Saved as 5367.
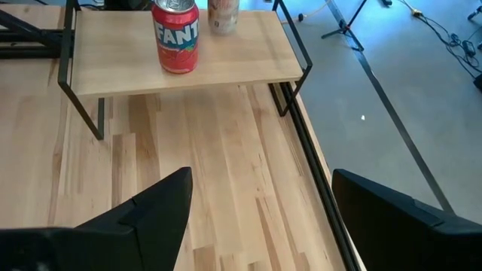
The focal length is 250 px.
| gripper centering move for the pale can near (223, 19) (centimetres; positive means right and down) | (-5, -10) |
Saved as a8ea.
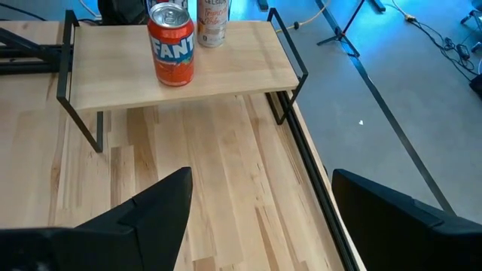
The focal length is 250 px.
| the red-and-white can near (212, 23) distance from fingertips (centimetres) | 41 |
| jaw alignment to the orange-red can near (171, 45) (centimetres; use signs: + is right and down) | (-12, -5) |
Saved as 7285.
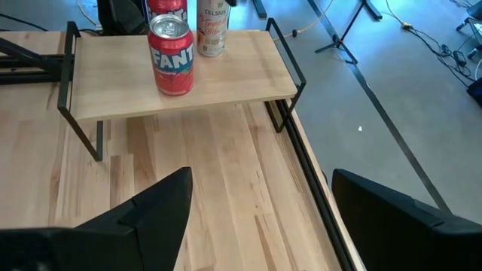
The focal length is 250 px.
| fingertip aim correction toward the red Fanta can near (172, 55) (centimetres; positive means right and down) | (-12, -4) |
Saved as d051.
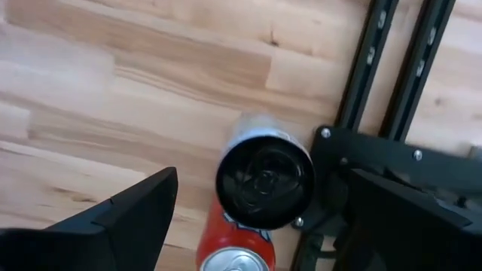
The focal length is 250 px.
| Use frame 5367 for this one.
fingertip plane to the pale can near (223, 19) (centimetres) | 41 |
